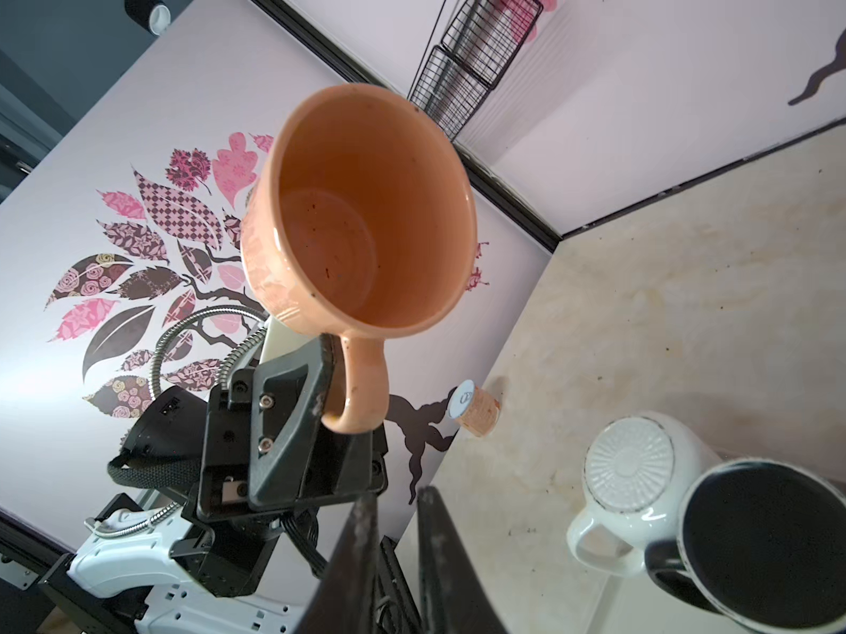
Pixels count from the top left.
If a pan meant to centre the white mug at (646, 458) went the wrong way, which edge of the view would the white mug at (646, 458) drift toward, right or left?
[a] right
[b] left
[a] right
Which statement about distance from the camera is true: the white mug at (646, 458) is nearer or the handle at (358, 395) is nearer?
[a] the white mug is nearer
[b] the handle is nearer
[b] the handle is nearer
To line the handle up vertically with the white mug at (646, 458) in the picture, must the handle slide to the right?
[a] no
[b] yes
[b] yes
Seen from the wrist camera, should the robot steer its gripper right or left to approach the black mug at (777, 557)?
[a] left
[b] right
[b] right
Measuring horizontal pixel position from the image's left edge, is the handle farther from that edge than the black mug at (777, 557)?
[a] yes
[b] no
[b] no
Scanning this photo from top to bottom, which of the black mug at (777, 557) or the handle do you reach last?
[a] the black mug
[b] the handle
[a] the black mug
